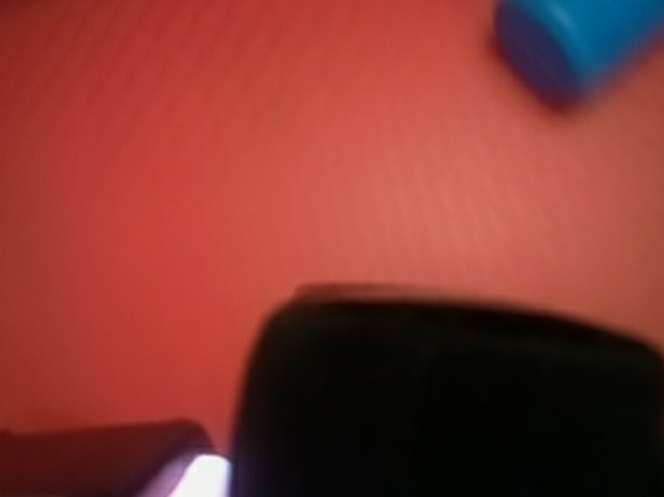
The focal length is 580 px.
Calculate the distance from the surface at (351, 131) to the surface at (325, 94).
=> 1.3cm.
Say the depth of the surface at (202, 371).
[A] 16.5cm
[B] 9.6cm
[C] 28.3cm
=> [A]
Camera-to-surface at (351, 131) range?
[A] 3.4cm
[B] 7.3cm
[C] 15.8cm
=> [C]
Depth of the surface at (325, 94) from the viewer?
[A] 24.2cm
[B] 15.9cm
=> [B]
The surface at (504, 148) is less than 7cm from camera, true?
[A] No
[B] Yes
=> [A]
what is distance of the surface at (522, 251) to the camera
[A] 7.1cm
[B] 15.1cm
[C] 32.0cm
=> [B]
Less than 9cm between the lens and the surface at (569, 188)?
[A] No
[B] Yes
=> [A]
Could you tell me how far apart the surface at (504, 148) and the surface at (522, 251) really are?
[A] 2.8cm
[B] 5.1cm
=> [A]
